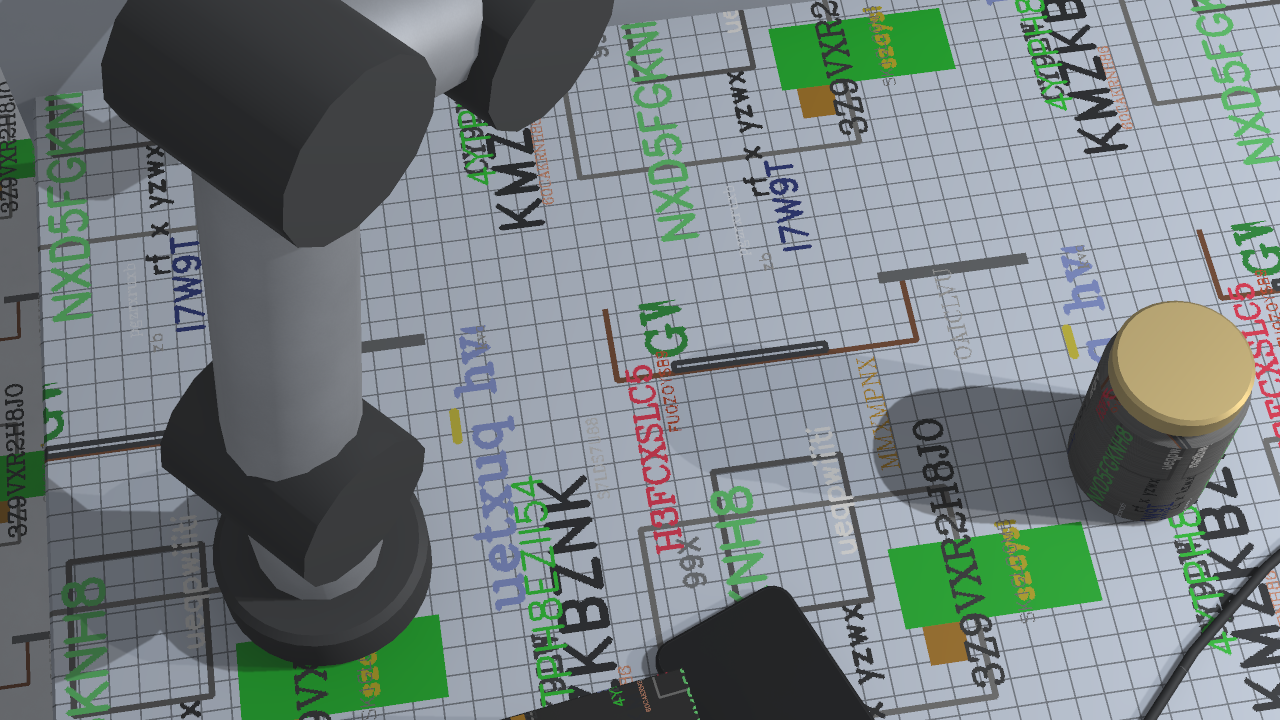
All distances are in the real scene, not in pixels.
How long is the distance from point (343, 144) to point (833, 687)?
0.434m

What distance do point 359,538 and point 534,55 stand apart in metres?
0.250

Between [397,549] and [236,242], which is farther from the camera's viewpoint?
[397,549]

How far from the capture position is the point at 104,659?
3.520 ft

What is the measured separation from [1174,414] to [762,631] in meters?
0.225

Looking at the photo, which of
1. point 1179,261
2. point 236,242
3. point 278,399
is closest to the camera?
point 236,242

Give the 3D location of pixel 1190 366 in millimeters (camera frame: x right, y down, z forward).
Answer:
(260, 3, 1029)

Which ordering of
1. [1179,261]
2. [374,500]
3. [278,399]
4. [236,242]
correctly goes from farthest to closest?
[1179,261]
[374,500]
[278,399]
[236,242]

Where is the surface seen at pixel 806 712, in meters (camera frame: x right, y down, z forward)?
(0.080, 0.170, 1.054)

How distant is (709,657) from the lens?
42.00 inches

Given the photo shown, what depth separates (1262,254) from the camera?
1188 mm

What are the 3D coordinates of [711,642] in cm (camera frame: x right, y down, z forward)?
(3.5, 13.9, 107.1)

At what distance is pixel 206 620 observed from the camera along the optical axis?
1.083 metres

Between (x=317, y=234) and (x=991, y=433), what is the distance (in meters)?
0.474

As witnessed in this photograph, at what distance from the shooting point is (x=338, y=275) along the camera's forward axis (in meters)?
0.839

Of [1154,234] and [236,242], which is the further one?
[1154,234]

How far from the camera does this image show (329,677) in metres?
1.069

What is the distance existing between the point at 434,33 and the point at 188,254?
1.357 ft

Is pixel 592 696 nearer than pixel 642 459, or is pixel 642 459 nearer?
pixel 592 696

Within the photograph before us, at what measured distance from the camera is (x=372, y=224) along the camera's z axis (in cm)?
119.3

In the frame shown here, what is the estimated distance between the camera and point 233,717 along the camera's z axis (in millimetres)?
1059

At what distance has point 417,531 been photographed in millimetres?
1068

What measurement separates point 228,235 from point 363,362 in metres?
0.350
